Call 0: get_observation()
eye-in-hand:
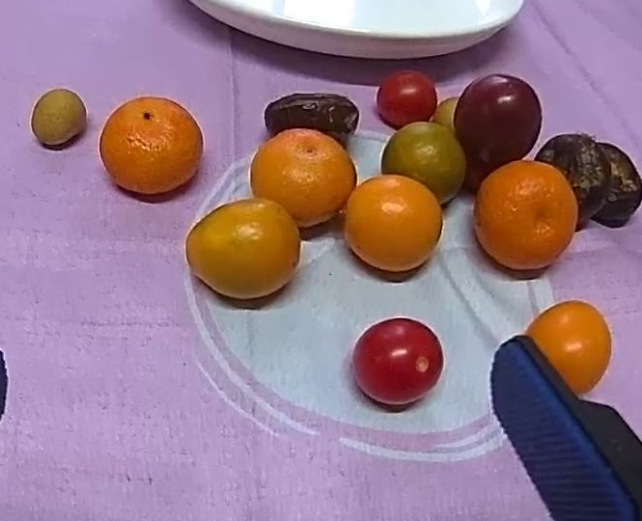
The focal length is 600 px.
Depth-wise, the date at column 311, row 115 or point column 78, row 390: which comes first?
point column 78, row 390
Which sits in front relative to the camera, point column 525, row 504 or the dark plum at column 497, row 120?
point column 525, row 504
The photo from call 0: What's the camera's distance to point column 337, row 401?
~0.203 metres
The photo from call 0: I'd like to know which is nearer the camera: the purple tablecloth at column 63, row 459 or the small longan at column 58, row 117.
the purple tablecloth
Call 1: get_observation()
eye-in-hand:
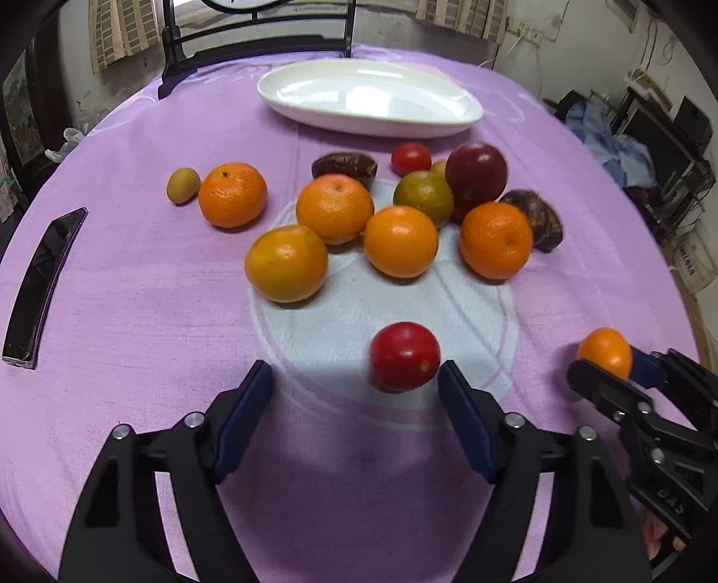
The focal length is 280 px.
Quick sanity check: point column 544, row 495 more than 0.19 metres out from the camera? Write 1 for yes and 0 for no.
0
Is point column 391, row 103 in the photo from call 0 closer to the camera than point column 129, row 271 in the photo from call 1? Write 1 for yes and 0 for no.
0
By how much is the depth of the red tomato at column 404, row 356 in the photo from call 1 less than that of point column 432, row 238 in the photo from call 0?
0.127 metres
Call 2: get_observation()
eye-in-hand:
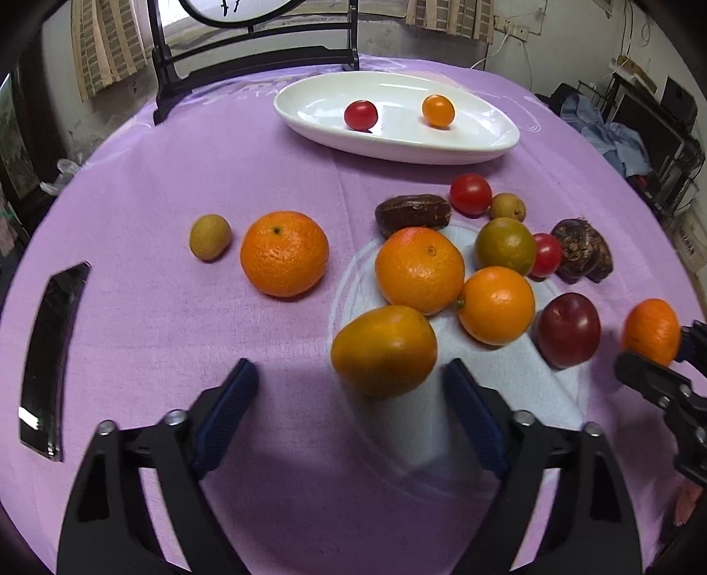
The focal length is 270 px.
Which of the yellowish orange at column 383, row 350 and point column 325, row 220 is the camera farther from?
point column 325, row 220
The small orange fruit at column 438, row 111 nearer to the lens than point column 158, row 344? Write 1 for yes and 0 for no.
0
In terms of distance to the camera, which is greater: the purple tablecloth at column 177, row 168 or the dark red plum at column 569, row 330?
the purple tablecloth
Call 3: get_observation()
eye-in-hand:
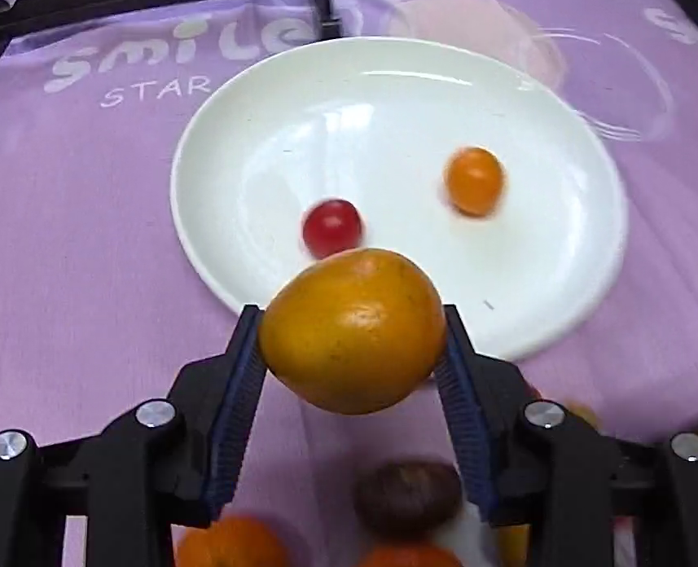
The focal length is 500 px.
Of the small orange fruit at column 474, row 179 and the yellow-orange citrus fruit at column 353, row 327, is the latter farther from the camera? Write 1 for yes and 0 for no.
0
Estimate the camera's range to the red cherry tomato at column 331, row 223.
~0.242 metres
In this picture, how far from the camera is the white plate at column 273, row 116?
~0.313 metres
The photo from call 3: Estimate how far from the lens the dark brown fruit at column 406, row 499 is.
~0.177 metres
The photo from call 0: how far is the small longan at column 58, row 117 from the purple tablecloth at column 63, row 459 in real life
~0.158 metres
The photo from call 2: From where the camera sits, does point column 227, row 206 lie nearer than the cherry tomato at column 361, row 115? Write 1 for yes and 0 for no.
1
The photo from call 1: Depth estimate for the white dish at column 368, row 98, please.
~0.269 metres
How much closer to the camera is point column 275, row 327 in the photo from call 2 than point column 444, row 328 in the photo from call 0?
0.099 metres
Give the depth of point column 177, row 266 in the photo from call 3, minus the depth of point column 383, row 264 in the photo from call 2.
0.141 metres
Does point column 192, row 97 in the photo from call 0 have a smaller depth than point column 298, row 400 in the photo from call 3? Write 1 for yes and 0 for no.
0
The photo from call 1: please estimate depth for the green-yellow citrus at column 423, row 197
~0.144 metres
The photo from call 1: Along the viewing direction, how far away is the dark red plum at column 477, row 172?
~0.134 metres
